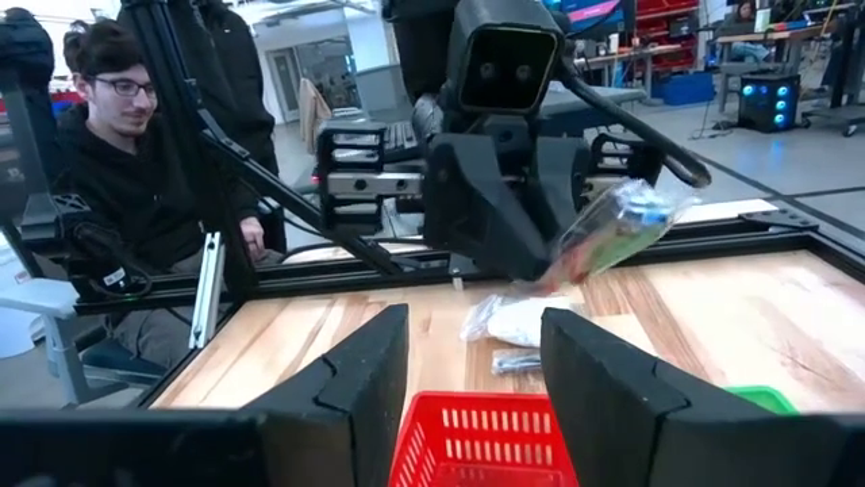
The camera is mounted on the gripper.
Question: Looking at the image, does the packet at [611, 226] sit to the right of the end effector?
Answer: yes

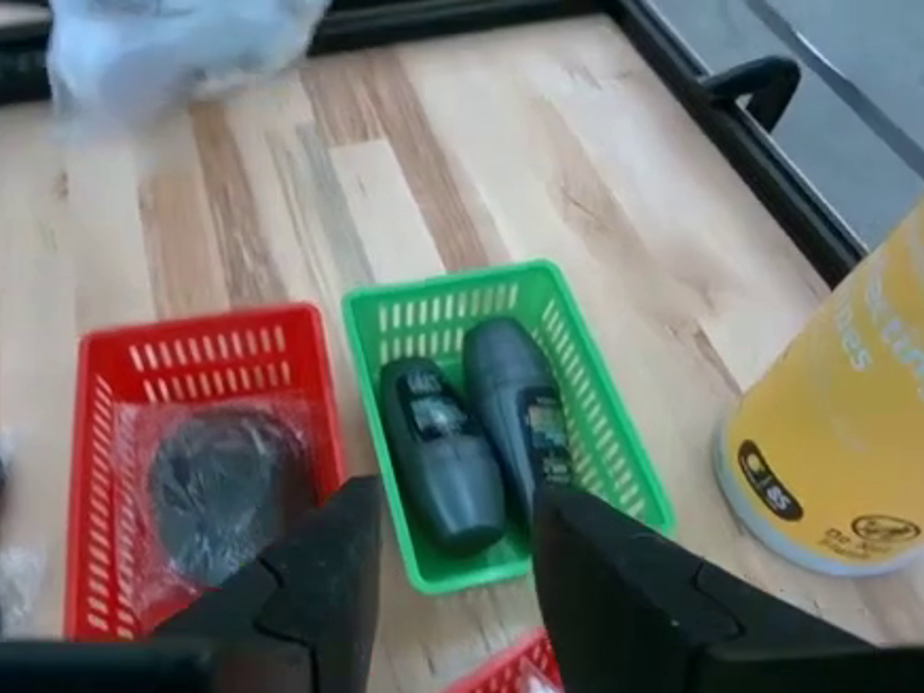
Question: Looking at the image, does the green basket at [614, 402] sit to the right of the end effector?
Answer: yes

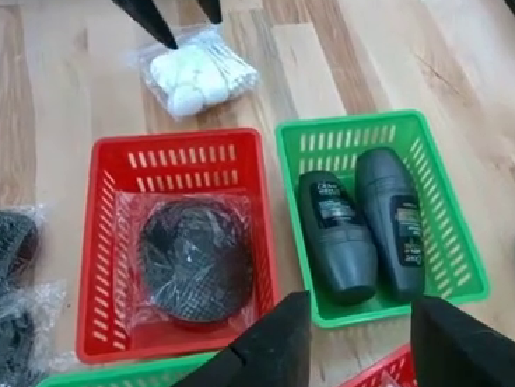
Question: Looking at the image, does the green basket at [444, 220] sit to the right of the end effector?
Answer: yes

